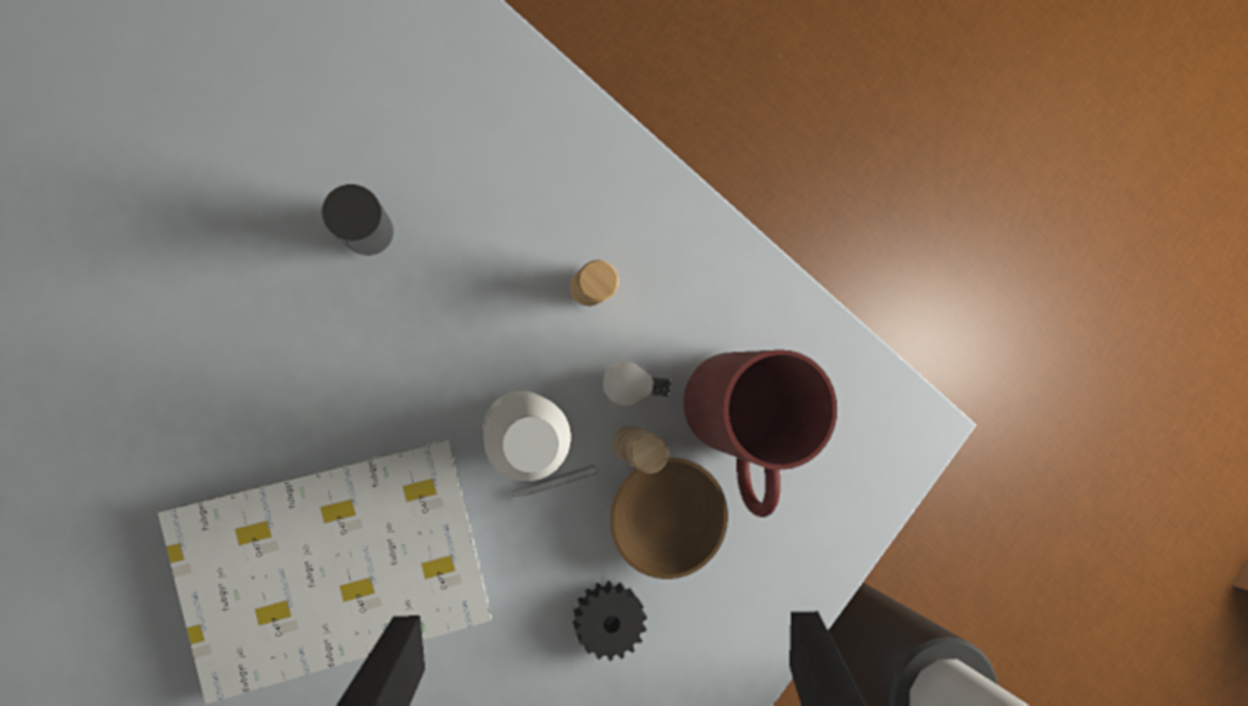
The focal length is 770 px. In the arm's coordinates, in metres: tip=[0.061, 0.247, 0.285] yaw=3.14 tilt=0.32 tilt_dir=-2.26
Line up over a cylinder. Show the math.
Cylinder: pixel (640, 449)
Spot straight below the gripper: (526, 464)
Offset right in the image ≈ 0.075 m
Offset up in the image ≈ -0.001 m
Image right, in the arm's axes = (cos(yaw), sin(yaw)) = (cos(3.14), sin(3.14)) = (-1.000, 0.002)
Image up, in the arm's axes = (-sin(yaw), cos(yaw)) = (-0.002, -1.000)
Move = offset right × image right + offset up × image up = 0.075 × (-1.000, 0.002) + (-0.001) × (-0.002, -1.000) = (-0.075, 0.001) m
New position = tip + move = (0.061, 0.247) + (-0.075, 0.001) = (-0.014, 0.248) m
Length of the move = √((-0.075)² + 0.001²) = 0.075 m
Lined up before moving (within 0.02 m)? 0.075 ≥ 0.02, so no
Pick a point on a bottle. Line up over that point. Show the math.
Bottle: pixel (526, 436)
Spot straight below the gripper: (526, 464)
Offset right in the image ≈ 0.000 m
Offset up in the image ≈ 0.016 m
Image right, in the arm's axes = (cos(yaw), sin(yaw)) = (cos(3.14), sin(3.14)) = (-1.000, 0.002)
Image up, in the arm's axes = (-sin(yaw), cos(yaw)) = (-0.002, -1.000)
Move = offset right × image right + offset up × image up = 0.000 × (-1.000, 0.002) + 0.016 × (-0.002, -1.000) = (0.000, -0.016) m
New position = tip + move = (0.061, 0.247) + (0.000, -0.016) = (0.061, 0.231) m
Length of the move = √(0.000² + (-0.016)²) = 0.016 m
Lined up before moving (within 0.02 m)? 0.016 < 0.02, so yes
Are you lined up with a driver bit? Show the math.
Driver bit: pixel (554, 481)
Spot straight below the gripper: (526, 464)
Offset right in the image ≈ 0.025 m
Offset up in the image ≈ -0.028 m
Image right, in the arm's axes = (cos(yaw), sin(yaw)) = (cos(3.14), sin(3.14)) = (-1.000, 0.002)
Image up, in the arm's axes = (-sin(yaw), cos(yaw)) = (-0.002, -1.000)
Move = offset right × image right + offset up × image up = 0.025 × (-1.000, 0.002) + (-0.028) × (-0.002, -1.000) = (-0.025, 0.028) m
New position = tip + move = (0.061, 0.247) + (-0.025, 0.028) = (0.036, 0.275) m
Length of the move = √((-0.025)² + 0.028²) = 0.038 m
Lined up (within 0.02 m)? 0.038 ≥ 0.02, so no
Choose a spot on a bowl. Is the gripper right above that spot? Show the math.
Bowl: pixel (668, 519)
Spot straight below the gripper: (526, 464)
Offset right in the image ≈ 0.107 m
Offset up in the image ≈ -0.059 m
Image right, in the arm's axes = (cos(yaw), sin(yaw)) = (cos(3.14), sin(3.14)) = (-1.000, 0.002)
Image up, in the arm's axes = (-sin(yaw), cos(yaw)) = (-0.002, -1.000)
Move = offset right × image right + offset up × image up = 0.107 × (-1.000, 0.002) + (-0.059) × (-0.002, -1.000) = (-0.107, 0.059) m
New position = tip + move = (0.061, 0.247) + (-0.107, 0.059) = (-0.046, 0.306) m
Length of the move = √((-0.107)² + 0.059²) = 0.122 m
Lined up (within 0.02 m)? 0.122 ≥ 0.02, so no
